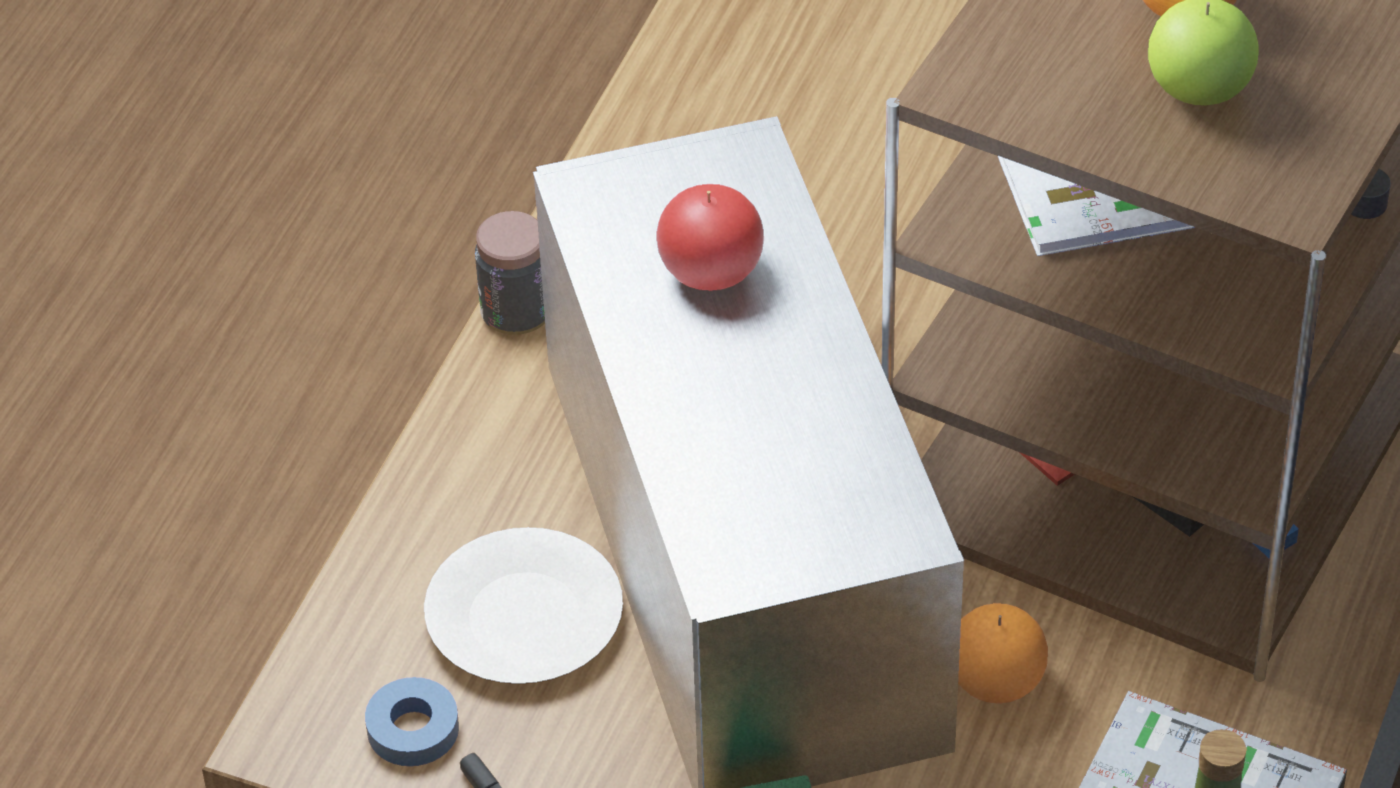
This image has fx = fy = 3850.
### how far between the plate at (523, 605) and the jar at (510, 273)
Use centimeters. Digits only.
30

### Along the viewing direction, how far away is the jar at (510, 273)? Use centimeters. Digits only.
312

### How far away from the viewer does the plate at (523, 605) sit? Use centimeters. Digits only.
298

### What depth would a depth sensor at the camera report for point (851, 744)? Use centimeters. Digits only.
284

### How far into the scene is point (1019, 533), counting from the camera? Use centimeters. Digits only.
301

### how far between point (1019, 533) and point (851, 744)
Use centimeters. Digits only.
26

